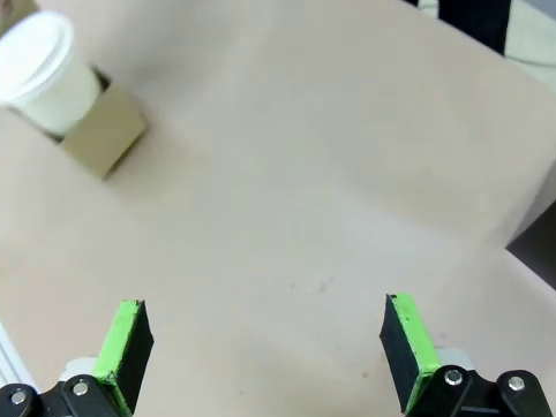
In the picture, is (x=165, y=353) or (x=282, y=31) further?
(x=282, y=31)

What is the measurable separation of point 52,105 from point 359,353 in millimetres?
346

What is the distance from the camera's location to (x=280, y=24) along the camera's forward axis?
18.27 inches

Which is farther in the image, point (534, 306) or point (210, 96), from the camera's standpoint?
point (210, 96)

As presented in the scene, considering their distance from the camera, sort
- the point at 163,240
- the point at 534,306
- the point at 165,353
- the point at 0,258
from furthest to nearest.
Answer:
1. the point at 0,258
2. the point at 163,240
3. the point at 165,353
4. the point at 534,306

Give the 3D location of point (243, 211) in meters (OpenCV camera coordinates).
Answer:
(-0.032, 0.003, 0.397)

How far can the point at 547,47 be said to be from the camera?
4.499 feet

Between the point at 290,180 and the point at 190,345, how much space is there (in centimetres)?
17.9

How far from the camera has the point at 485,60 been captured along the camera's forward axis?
0.393m

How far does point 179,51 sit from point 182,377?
37.3cm

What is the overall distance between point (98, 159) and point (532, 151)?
0.438m

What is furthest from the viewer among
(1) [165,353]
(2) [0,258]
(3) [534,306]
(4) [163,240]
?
(2) [0,258]

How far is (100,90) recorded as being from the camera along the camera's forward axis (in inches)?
15.26

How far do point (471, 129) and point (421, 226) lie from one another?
111 millimetres

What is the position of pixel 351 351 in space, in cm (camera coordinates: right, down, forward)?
(6.2, 12.0, 33.5)

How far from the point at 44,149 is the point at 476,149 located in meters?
0.507

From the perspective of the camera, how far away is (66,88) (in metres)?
0.335

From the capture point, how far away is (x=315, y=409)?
0.325m

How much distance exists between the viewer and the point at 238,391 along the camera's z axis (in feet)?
1.125

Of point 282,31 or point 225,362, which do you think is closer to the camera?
point 225,362

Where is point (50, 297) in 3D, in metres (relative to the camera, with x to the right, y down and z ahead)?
(-0.252, 0.101, 0.414)

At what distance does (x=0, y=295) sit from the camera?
430mm

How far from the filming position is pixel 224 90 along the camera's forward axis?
449 mm
